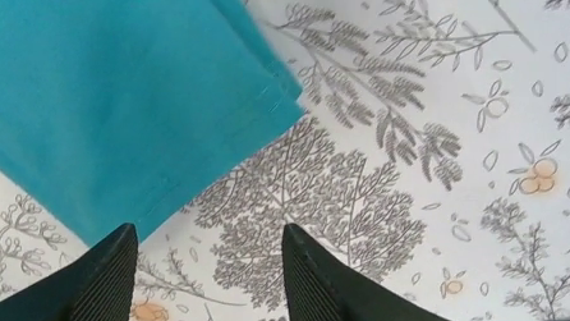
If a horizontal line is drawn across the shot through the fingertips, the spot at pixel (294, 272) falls below it.
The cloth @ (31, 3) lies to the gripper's left.
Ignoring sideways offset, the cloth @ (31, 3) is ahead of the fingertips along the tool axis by 0.101 metres.
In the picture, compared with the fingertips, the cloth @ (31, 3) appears higher.
